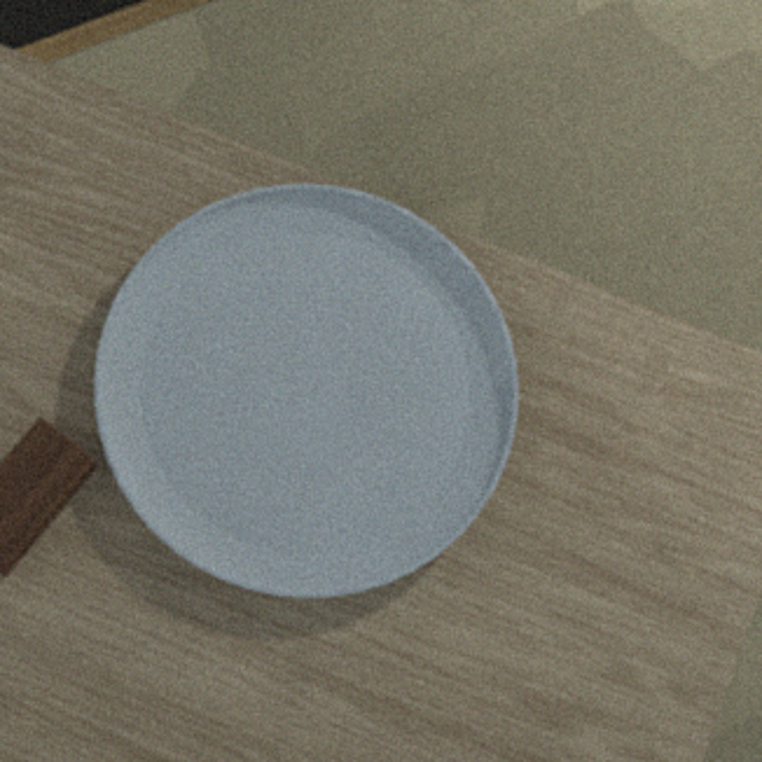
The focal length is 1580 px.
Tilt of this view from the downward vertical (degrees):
14 degrees
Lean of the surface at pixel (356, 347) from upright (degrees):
90 degrees
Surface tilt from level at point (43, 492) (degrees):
0 degrees
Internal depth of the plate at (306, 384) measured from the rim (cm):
0.9 cm
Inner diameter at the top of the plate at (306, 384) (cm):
16.8 cm
